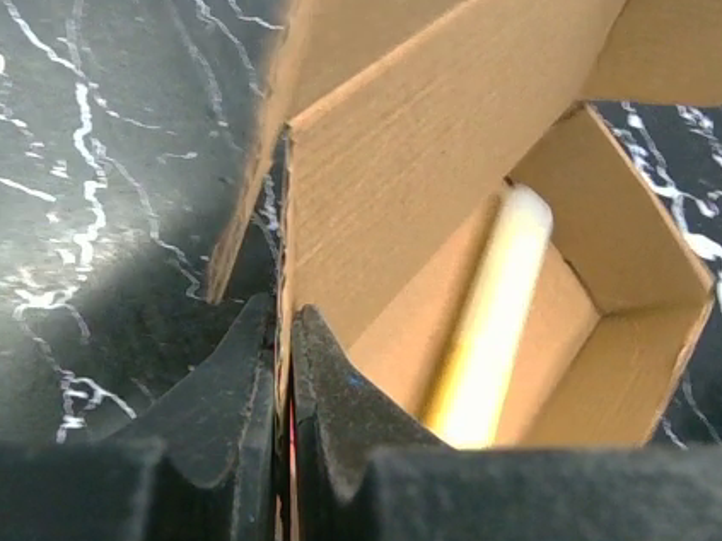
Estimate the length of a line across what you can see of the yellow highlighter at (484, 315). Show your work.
Physical span ≈ 2.4 cm
Edge pixels: (462, 309), (523, 326)
Apparent span = √((523 - 462)² + (326 - 309)²) = 63 px
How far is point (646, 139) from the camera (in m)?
0.364
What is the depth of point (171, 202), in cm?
25.6
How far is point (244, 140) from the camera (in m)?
0.273
